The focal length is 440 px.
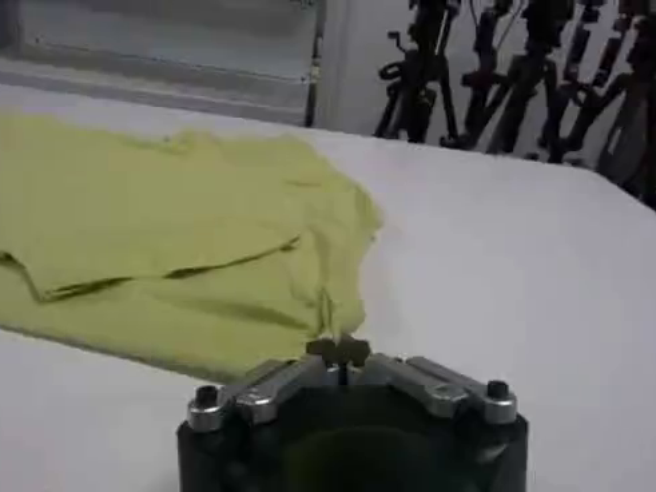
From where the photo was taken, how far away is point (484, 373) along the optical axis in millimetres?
241

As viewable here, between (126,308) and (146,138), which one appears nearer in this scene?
(126,308)

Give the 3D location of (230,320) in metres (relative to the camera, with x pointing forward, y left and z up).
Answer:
(0.255, 0.056, -0.043)

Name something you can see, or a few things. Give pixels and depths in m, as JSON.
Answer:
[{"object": "T-shirt", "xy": [135, 227], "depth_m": 0.330}]

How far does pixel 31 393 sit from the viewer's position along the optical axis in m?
0.19

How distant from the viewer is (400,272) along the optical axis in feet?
1.07

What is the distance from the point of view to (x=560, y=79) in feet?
3.80

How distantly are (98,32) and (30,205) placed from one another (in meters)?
1.19

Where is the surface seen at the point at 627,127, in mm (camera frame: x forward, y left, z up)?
(1088, -739, 291)

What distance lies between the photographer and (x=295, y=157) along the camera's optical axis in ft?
1.62

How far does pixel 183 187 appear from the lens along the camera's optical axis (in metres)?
0.40

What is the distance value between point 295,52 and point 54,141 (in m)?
0.95

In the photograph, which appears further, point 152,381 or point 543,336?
point 543,336

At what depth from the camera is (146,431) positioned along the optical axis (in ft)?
0.60

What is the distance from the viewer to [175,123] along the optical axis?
58.4 cm

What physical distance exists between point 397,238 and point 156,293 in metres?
0.20

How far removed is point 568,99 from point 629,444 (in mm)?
1184

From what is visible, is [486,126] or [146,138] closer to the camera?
[146,138]
